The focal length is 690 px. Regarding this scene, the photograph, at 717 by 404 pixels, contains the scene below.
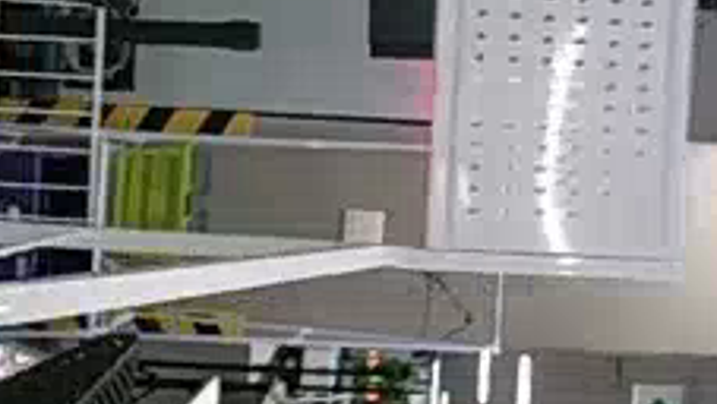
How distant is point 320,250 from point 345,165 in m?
1.677

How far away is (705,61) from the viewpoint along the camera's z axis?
2.863m

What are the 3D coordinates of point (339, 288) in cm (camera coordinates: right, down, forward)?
(-5.4, 26.2, 211.9)

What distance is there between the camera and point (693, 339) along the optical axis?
2078mm

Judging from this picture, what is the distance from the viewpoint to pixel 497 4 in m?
0.487

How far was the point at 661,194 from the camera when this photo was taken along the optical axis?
49.1 cm

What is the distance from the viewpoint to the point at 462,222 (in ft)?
1.632

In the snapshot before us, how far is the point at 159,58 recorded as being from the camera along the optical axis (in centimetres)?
215.9

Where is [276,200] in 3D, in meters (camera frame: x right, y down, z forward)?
(-0.249, -0.007, 2.134)

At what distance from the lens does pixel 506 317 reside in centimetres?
210.1

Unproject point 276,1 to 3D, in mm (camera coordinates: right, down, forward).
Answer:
(-255, -631, 2146)

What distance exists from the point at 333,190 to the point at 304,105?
0.281 meters

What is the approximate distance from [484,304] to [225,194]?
85.2 centimetres

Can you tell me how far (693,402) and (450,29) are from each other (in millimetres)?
2802

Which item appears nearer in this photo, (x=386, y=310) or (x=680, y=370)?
(x=386, y=310)

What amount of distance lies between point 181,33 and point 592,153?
4.458 ft

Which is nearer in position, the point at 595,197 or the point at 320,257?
the point at 320,257

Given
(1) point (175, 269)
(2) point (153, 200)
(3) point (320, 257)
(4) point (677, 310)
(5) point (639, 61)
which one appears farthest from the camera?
(4) point (677, 310)

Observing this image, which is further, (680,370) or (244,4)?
(680,370)

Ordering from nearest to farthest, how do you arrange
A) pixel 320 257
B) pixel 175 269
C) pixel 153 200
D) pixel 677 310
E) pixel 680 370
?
pixel 175 269 < pixel 320 257 < pixel 153 200 < pixel 677 310 < pixel 680 370

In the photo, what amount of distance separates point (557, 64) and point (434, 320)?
1639 mm

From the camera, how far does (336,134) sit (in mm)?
2151

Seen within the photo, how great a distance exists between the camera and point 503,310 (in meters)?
2.096
